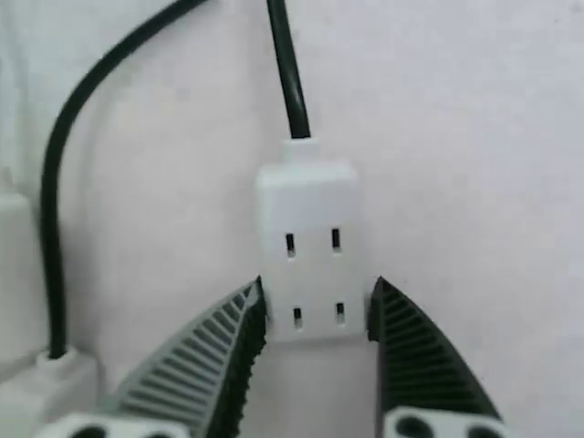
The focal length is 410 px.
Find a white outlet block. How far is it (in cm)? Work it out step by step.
Position in the image: (310, 237)
Endpoints: (303, 140), (316, 338)
Span in pixels = √((316 − 303)² + (338 − 140)²) = 198 px
Real span ≈ 5.7 cm
Distance from the camera = focal length × real span ÷ span in pixels = 410 × 5.7 ÷ 198 = 11.8 cm
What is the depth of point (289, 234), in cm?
11.4
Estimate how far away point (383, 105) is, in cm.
12.7
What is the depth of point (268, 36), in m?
0.13
